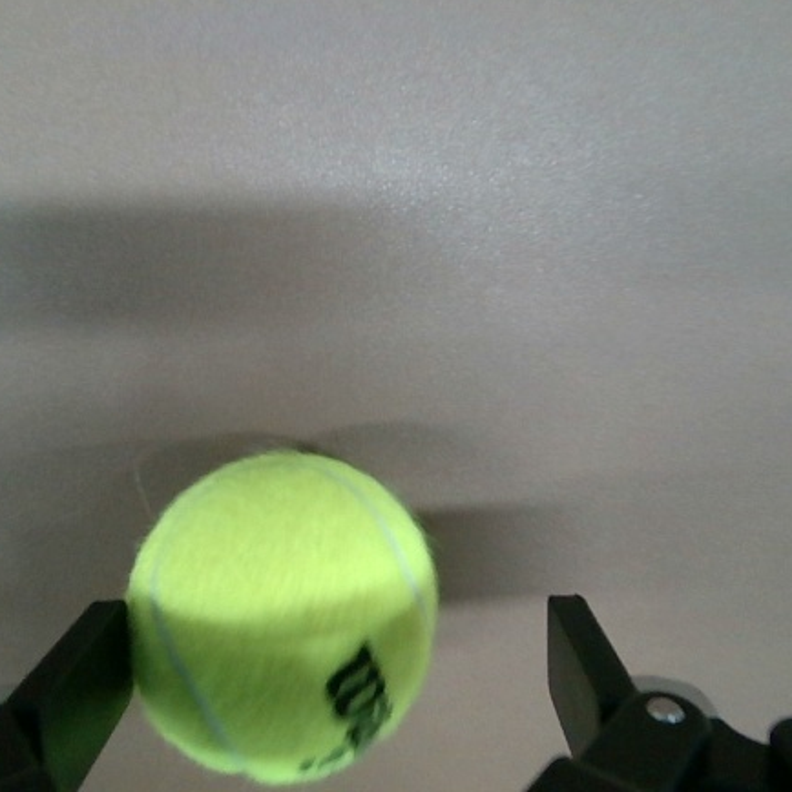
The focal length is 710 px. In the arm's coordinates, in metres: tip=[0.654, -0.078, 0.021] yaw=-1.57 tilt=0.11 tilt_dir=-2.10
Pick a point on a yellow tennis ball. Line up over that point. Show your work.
Yellow tennis ball: at (283, 615)
Spot straight below the gripper: (341, 613)
Offset right in the image: about -0.012 m
Offset up in the image: about 0.016 m
Image right, in the arm's axes = (cos(yaw), sin(yaw)) = (cos(-1.57), sin(-1.57)) = (0.001, -1.000)
Image up, in the arm's axes = (-sin(yaw), cos(yaw)) = (1.000, 0.001)
Move = offset right * image right + offset up * image up = -0.012 * (0.001, -1.000) + 0.016 * (1.000, 0.001) = (0.016, 0.012) m
New position = tip + move = (0.654, -0.078) + (0.016, 0.012) = (0.670, -0.066) m
Distance to move = sqrt(0.016^2 + 0.012^2) = 0.02000 m
Lined up before the move (within 0.02 m)? 0.02000 >= 0.02, so no
